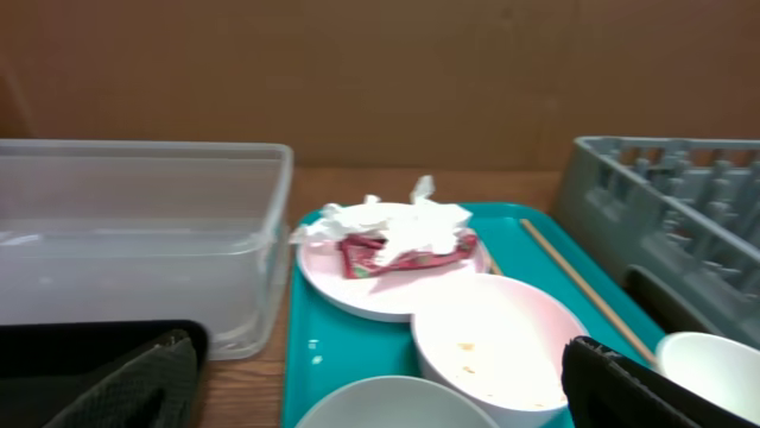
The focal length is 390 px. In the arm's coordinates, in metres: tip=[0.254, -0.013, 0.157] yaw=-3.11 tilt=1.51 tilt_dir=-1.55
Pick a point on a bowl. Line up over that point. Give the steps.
Bowl: pixel (399, 402)
Spot straight below the gripper: below the image
Offset right in the image ≈ 0.021 m
Offset up in the image ≈ 0.077 m
Image right, in the arm's axes = (cos(yaw), sin(yaw)) = (cos(-3.11), sin(-3.11)) = (-1.000, -0.032)
Image up, in the arm's axes = (-sin(yaw), cos(yaw)) = (0.032, -1.000)
Move = offset right × image right + offset up × image up = 0.021 × (-1.000, -0.032) + 0.077 × (0.032, -1.000) = (-0.019, -0.078) m
New position = tip + move = (0.254, -0.013) + (-0.019, -0.078) = (0.235, -0.091) m
Distance to move = √((-0.019)² + (-0.078)²) = 0.080 m
Lined up before the move (within 0.02 m)? 0.080 ≥ 0.02, so no
